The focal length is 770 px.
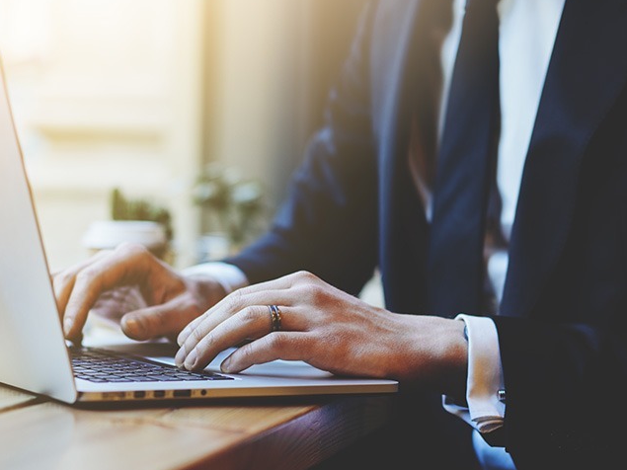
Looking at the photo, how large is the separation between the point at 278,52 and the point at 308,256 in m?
1.20

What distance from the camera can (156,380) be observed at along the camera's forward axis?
2.10 ft

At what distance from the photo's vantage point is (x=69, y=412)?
574 millimetres

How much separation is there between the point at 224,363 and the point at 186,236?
170 centimetres

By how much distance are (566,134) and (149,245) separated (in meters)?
0.67

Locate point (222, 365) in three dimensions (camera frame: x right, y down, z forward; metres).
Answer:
(-0.08, 0.12, 0.69)

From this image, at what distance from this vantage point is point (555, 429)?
2.21ft

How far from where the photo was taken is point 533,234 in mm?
908

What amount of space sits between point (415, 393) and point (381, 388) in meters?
0.47

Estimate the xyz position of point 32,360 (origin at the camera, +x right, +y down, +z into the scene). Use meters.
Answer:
(-0.22, 0.10, 0.60)

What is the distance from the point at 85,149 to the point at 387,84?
4.94 feet

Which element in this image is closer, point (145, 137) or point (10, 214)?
point (10, 214)

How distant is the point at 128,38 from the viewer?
251cm

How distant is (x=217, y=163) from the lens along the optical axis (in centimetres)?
237

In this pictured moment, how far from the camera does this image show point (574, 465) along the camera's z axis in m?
0.67

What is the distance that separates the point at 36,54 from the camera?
2427 mm

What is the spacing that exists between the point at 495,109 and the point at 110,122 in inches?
66.6

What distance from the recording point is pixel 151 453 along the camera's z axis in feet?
1.55

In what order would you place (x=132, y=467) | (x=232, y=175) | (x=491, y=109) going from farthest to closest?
(x=232, y=175) > (x=491, y=109) > (x=132, y=467)

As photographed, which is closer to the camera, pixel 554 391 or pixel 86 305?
pixel 554 391

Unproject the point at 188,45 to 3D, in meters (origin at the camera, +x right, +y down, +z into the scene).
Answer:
(-0.37, -0.56, 2.32)

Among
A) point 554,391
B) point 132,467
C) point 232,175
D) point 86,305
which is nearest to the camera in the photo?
point 132,467

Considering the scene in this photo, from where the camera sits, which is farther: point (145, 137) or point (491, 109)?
point (145, 137)
